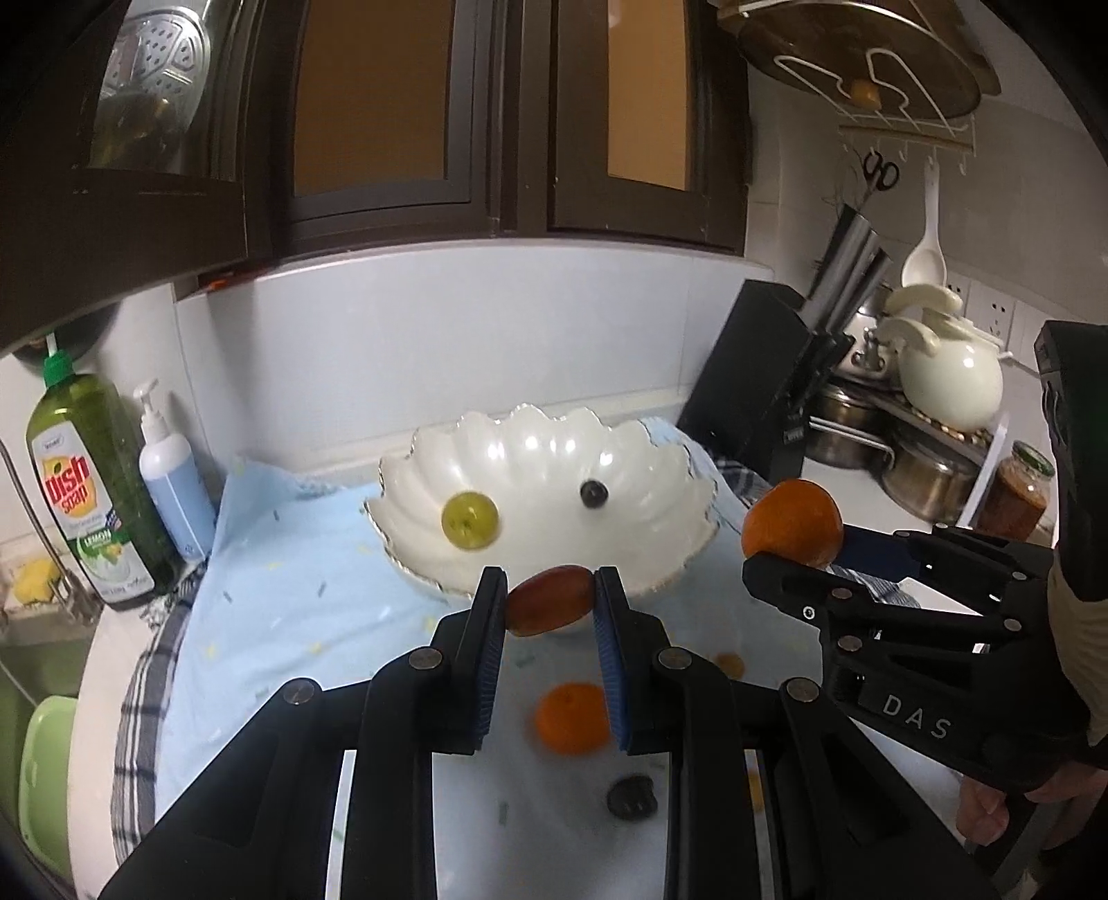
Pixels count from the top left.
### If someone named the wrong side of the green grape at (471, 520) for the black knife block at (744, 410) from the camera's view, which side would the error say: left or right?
left

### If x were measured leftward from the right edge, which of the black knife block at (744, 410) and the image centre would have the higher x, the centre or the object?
the centre

